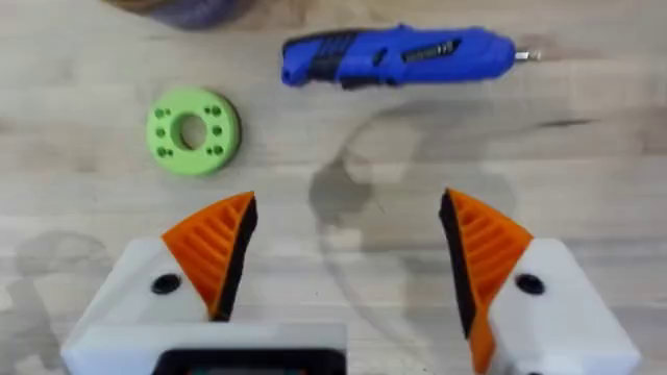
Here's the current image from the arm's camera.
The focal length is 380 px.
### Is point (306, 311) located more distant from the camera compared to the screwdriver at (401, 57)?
yes

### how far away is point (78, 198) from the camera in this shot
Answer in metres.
0.409

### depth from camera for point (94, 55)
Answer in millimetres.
396

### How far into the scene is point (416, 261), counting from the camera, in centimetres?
37.9

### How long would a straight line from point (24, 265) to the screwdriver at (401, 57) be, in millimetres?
458

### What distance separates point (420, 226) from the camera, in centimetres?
37.6

